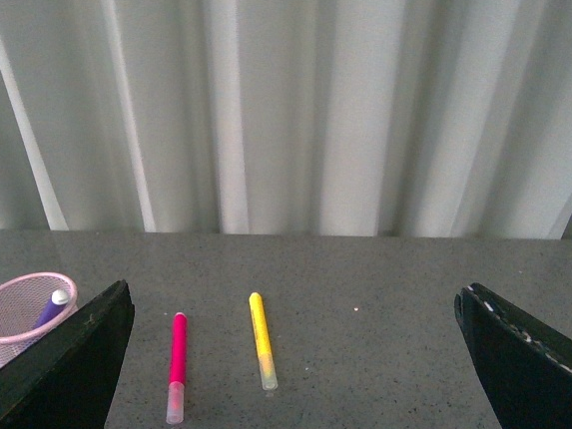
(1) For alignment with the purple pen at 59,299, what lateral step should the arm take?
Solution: Left: 19.3 centimetres
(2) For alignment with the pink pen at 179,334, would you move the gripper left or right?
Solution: Left
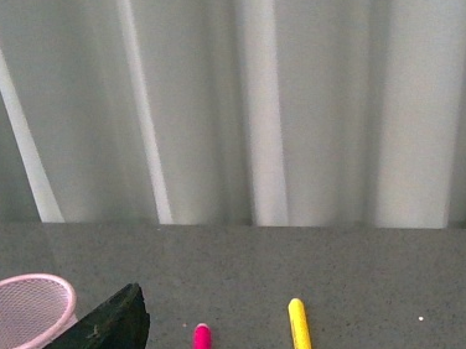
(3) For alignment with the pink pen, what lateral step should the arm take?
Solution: Left: 10.0 centimetres
